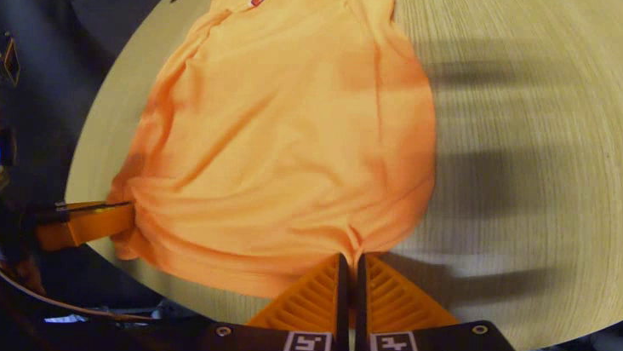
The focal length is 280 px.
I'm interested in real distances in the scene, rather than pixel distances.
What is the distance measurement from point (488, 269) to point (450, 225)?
0.034 meters

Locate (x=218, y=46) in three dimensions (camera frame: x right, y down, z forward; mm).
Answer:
(-102, -148, 245)

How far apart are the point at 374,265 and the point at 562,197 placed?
0.108 metres

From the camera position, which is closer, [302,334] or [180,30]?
[302,334]

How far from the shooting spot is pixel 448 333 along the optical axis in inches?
2.56

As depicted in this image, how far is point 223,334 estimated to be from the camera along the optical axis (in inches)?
2.85

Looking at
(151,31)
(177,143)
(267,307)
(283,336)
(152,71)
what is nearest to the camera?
(283,336)

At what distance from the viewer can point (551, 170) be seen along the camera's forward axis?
0.103 meters

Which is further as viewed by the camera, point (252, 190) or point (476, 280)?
point (252, 190)

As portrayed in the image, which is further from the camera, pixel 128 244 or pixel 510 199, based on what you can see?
pixel 128 244

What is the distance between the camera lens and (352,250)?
14.0cm

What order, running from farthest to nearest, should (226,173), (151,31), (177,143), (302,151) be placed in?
(151,31), (177,143), (226,173), (302,151)

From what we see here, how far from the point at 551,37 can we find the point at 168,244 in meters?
0.343

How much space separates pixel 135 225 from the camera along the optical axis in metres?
0.220

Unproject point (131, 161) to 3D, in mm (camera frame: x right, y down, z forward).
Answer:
(-194, -10, 247)

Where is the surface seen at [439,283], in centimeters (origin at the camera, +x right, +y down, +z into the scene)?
(6.1, 6.4, 11.7)

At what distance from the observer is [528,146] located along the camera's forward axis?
11.2 centimetres

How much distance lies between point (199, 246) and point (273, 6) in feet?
0.877

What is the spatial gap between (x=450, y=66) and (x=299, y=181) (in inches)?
4.98

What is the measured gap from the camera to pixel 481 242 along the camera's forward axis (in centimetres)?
11.4

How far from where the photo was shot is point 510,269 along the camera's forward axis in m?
0.103

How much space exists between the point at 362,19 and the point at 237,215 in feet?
0.620

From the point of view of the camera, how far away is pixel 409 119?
14.6cm
